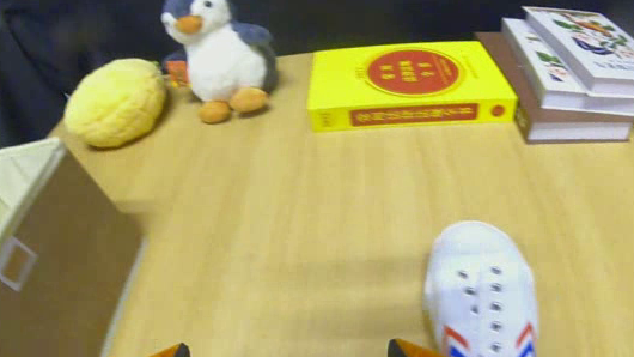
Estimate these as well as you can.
The wooden bench near [294, 248] is at a depth of 36.2 centimetres.
The spot at pixel [360, 37] appears at a camera distance of 72.2 centimetres.
The spot at pixel [30, 200] lies at roughly 24.3 centimetres from the camera.
Looking through the camera, the spot at pixel [500, 291] is about 23.9 centimetres away.
The distance between the lens and the spot at pixel [65, 156] is 28.7 centimetres.
Measured from the camera, the closer of the spot at pixel [491, 157] and the spot at pixel [10, 89] is the spot at pixel [491, 157].
The spot at pixel [241, 52] is at a depth of 50.7 centimetres.
